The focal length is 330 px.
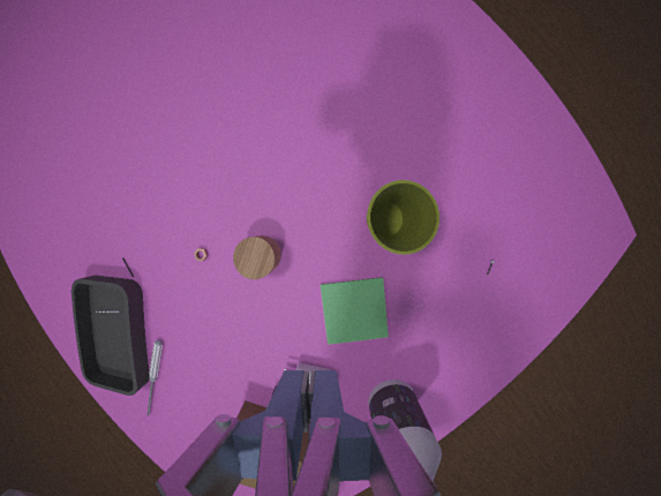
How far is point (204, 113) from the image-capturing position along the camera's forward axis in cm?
40.6

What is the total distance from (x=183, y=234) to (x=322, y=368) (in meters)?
0.258

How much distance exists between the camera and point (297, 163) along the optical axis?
41.0cm

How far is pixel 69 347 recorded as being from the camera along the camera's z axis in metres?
0.433

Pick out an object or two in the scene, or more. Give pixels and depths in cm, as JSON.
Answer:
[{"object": "tray", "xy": [111, 332], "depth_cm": 42.6}, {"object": "tile", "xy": [354, 310], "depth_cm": 41.5}, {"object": "screwdriver", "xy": [155, 368], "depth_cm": 41.9}, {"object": "bottle", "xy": [408, 420], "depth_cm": 32.3}, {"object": "cup", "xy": [403, 217], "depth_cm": 40.7}, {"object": "nut", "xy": [196, 254], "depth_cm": 41.2}]

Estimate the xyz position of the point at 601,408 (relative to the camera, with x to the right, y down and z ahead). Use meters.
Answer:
(1.605, 0.940, 1.326)

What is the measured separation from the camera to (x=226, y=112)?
406 mm

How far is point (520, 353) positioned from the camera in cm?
42.5

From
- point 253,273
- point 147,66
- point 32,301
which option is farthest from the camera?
point 32,301

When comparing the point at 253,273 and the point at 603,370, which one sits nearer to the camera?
the point at 253,273

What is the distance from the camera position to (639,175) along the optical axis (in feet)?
4.044

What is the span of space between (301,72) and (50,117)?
45.6 centimetres

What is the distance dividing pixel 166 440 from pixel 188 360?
0.172 metres

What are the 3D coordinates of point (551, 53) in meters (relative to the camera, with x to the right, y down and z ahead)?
(1.102, -0.985, 1.199)

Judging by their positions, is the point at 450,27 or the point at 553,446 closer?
the point at 450,27

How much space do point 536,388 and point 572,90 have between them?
4.916ft

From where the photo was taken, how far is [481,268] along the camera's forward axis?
0.417 metres

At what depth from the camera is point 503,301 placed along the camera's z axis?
0.420 meters
